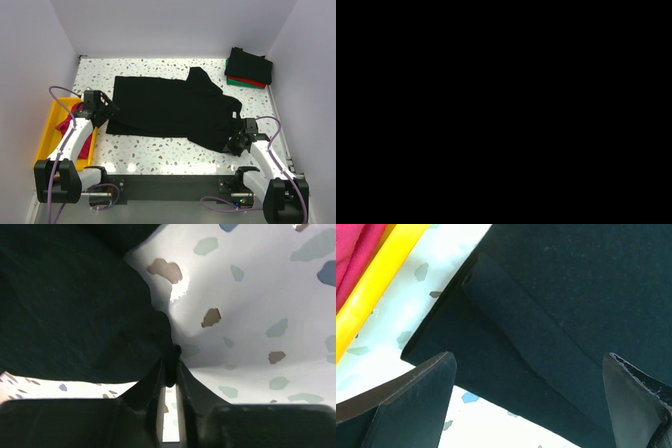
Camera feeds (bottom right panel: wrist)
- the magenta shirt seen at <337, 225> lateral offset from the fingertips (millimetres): left: 84
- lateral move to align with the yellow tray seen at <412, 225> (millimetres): left: 55
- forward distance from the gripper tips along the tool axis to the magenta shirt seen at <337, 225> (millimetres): 34
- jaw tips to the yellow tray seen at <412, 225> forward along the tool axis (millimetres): 43
